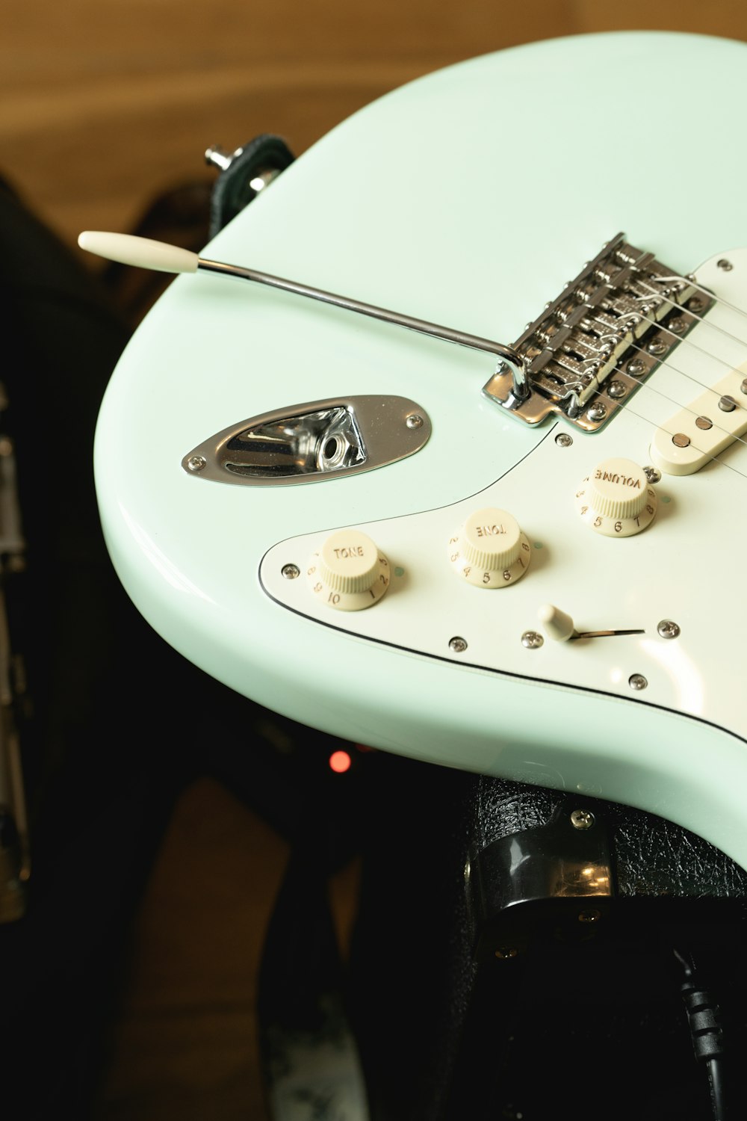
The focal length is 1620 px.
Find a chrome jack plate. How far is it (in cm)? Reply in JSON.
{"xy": [314, 442], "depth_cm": 52.6}
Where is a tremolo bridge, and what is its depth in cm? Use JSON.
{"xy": [600, 338], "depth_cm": 53.1}
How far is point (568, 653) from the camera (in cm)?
47.5
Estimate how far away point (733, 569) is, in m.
0.485
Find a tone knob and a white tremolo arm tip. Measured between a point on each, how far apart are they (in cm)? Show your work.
Tone knob: at (349, 571), depth ≈ 47.6 cm
White tremolo arm tip: at (139, 251), depth ≈ 54.8 cm
Gap across the image ≈ 12.9 cm
Depth gap = 54.8 - 47.6 = 7.2 cm
Distance = √(gap across the image² + depth gap²) = √(12.9² + 7.2²) = 14.8 cm
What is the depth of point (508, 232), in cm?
56.0
